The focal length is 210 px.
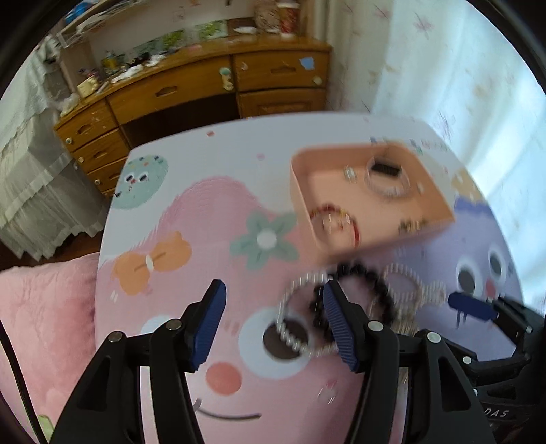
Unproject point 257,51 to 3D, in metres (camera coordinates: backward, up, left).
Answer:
(-0.491, 0.580, 0.047)

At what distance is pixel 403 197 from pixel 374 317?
0.165 m

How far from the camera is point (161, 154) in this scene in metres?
0.303

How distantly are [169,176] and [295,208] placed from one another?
18.9cm

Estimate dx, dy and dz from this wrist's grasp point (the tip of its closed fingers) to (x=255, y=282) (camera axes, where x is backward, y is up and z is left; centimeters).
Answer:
(-6.9, -1.5, 1.6)

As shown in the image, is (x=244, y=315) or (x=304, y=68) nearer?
(x=244, y=315)

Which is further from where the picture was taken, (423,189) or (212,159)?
(212,159)

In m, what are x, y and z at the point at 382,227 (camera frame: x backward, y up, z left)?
(-0.221, 0.005, -0.129)

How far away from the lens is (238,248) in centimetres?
21.7

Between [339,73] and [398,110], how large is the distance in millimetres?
300

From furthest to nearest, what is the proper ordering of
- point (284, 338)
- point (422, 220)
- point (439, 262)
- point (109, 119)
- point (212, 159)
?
point (109, 119), point (212, 159), point (422, 220), point (439, 262), point (284, 338)

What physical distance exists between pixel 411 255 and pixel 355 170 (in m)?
0.134

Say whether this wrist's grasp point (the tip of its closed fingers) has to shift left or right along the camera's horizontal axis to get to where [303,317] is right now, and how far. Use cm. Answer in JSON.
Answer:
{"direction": "right", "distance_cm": 2.9}

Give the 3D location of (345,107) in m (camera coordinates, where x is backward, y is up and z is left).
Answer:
(-0.585, 0.418, -0.248)

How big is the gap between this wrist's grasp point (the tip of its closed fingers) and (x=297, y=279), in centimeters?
7.4

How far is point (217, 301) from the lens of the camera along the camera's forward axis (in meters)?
0.101

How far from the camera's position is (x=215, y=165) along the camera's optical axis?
0.916ft

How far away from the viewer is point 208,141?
309mm

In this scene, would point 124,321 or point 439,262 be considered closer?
point 124,321

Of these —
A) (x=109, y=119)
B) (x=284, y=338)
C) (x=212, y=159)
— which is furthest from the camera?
(x=109, y=119)

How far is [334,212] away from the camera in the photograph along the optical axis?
0.738 ft

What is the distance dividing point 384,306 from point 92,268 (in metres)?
0.513

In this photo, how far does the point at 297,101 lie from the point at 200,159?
0.590 meters

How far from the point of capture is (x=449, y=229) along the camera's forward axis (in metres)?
0.217

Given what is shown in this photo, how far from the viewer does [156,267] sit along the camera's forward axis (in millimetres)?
208

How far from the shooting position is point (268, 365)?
0.526 feet

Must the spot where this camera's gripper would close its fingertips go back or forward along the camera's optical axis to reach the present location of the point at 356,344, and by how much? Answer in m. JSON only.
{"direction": "back", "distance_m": 0.065}
